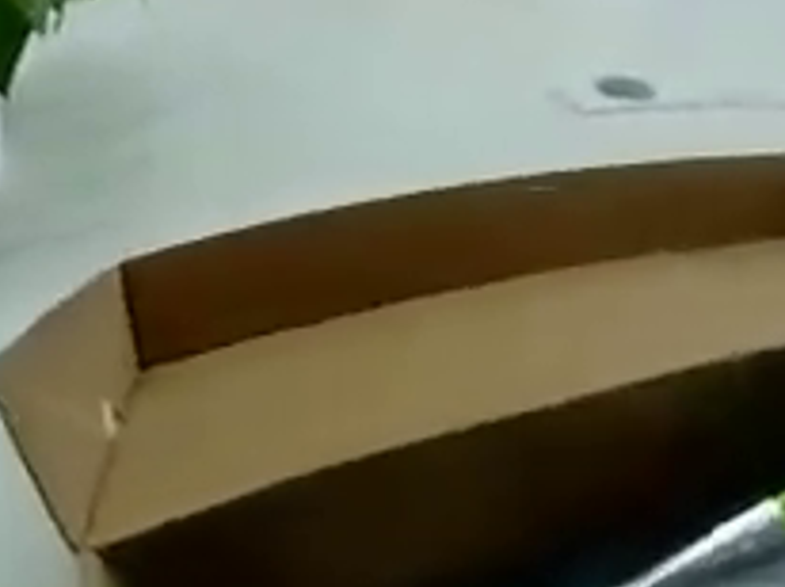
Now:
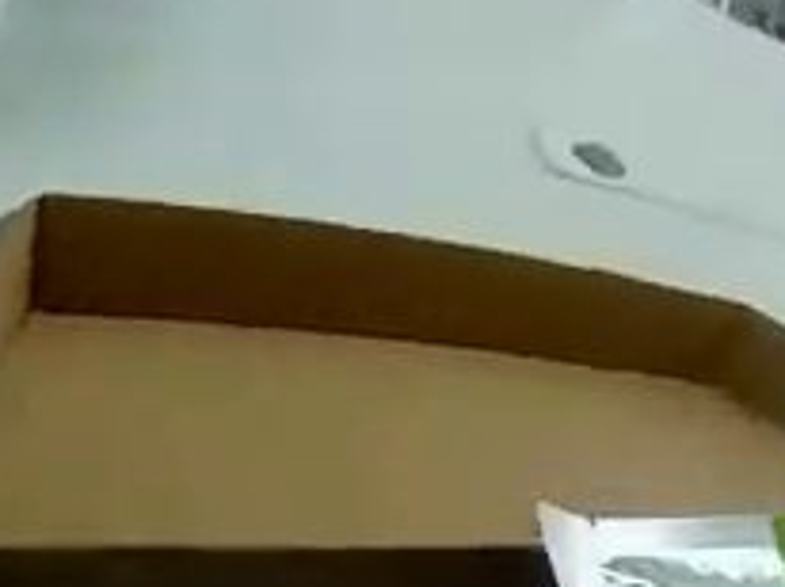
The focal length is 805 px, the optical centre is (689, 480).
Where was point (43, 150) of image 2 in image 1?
[98, 253]
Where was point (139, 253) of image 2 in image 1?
[232, 280]
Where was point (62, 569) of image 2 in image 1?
[259, 517]
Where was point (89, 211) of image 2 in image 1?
[168, 259]
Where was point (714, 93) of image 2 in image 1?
[701, 3]
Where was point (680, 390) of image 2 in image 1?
[781, 245]
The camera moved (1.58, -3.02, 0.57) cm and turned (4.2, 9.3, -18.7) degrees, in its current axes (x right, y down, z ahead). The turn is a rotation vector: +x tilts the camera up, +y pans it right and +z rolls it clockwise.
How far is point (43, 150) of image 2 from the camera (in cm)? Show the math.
Same point in image 1: (98, 253)
Lens distortion: too large to triangulate
Depth: about 26.2 cm
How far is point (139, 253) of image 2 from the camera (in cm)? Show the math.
Same point in image 1: (232, 280)
Lens distortion: too large to triangulate
Depth: about 21.3 cm
